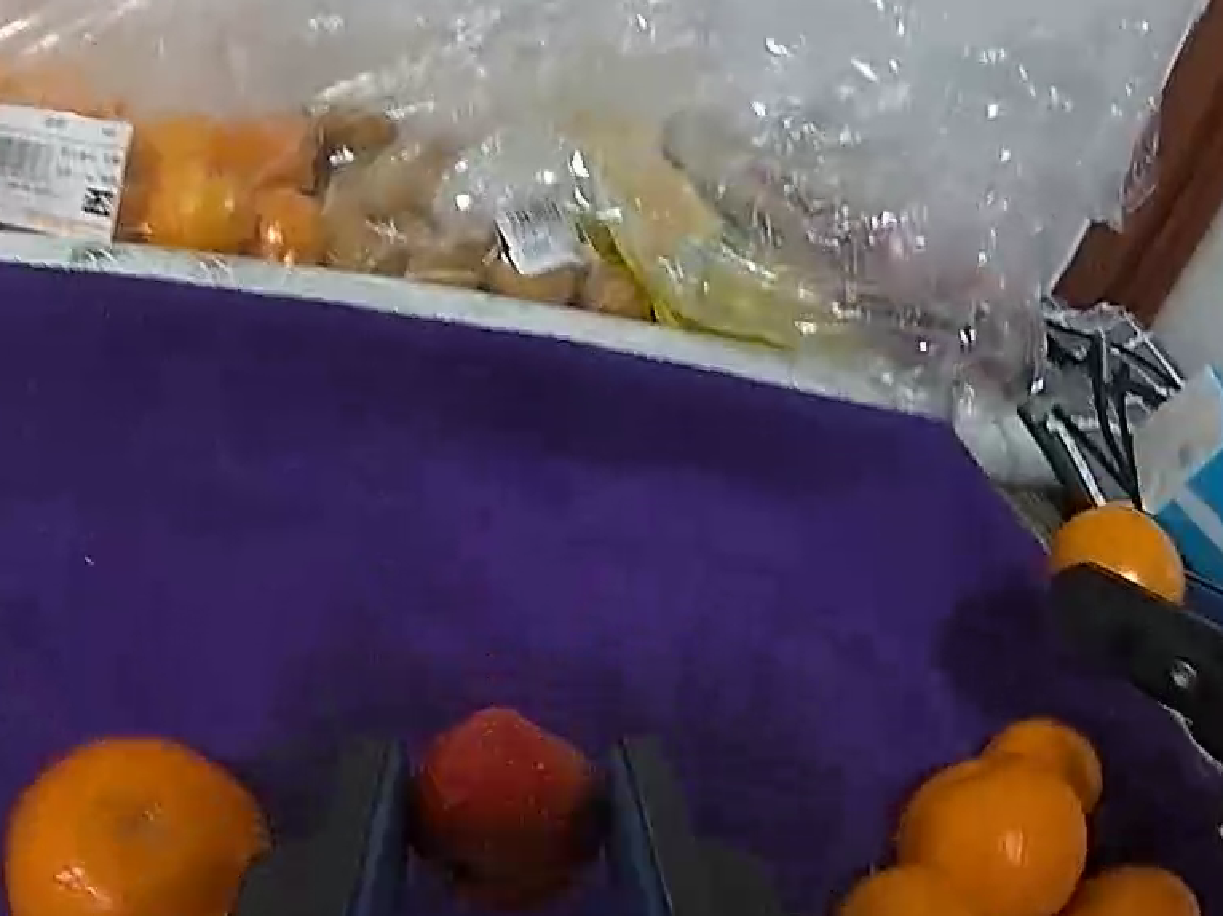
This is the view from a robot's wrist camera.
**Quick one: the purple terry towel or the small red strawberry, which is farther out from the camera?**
The purple terry towel is the more distant one.

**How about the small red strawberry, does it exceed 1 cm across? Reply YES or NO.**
YES.

